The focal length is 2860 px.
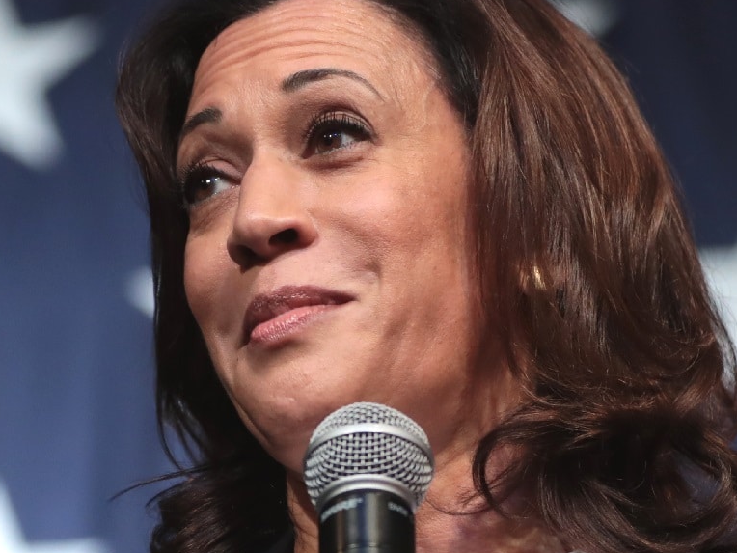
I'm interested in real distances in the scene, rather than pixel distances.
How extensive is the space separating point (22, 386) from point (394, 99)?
139 centimetres

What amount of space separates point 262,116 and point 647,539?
2.33ft

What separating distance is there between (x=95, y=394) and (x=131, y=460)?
14cm

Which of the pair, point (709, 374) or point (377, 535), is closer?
point (377, 535)

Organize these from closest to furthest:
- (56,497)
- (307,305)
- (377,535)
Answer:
(377,535) → (307,305) → (56,497)

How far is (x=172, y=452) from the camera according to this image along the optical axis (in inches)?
180

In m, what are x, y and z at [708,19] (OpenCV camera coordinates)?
(0.56, -0.43, 4.74)

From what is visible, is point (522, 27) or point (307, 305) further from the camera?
point (522, 27)

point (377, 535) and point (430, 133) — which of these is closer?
point (377, 535)

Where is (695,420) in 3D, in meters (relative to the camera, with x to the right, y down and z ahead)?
(0.40, 0.18, 3.54)

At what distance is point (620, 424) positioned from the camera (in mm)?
3414

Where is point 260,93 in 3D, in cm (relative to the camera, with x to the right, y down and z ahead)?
(-13, -23, 357)

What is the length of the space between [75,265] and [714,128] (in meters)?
1.09

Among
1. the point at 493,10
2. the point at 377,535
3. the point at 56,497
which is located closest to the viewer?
the point at 377,535

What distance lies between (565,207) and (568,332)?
0.19 m

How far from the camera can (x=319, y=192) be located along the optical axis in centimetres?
334

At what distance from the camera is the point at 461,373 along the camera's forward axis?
11.3 ft

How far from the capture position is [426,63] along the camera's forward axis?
3.71 metres

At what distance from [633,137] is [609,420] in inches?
23.4

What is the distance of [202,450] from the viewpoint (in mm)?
4155

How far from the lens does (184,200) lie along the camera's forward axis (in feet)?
12.8

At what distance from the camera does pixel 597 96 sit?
3.85 meters

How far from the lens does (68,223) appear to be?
192 inches
